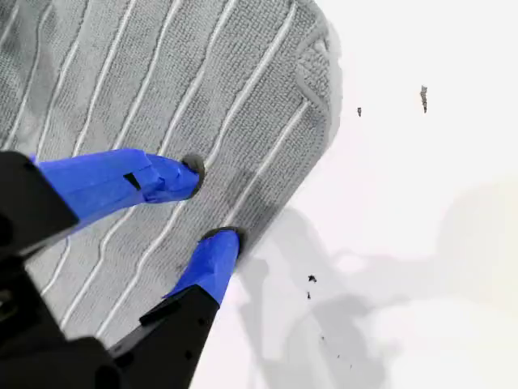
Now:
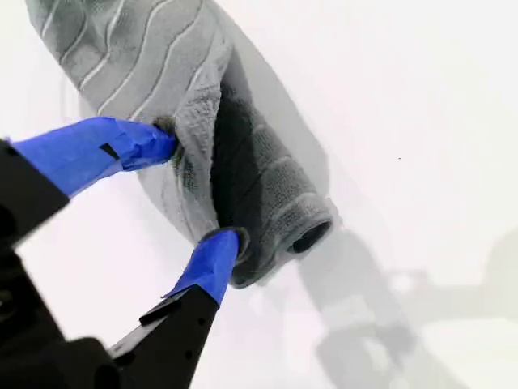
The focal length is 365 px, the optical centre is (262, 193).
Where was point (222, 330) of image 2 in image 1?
out of view
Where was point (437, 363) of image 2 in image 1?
out of view
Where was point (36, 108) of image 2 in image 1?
out of view
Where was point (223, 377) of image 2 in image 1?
out of view
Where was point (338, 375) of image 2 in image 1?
out of view
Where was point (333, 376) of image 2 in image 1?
out of view
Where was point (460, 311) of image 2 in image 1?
out of view
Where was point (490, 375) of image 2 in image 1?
out of view
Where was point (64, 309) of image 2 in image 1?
out of view
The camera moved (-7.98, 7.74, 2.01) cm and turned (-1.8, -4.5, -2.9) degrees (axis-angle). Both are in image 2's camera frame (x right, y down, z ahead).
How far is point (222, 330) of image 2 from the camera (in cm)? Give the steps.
Match in image 1: out of view, so can't triangulate
Estimated depth ≈ 27.5 cm
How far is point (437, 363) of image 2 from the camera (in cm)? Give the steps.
Match in image 1: out of view, so can't triangulate
Estimated depth ≈ 19.2 cm
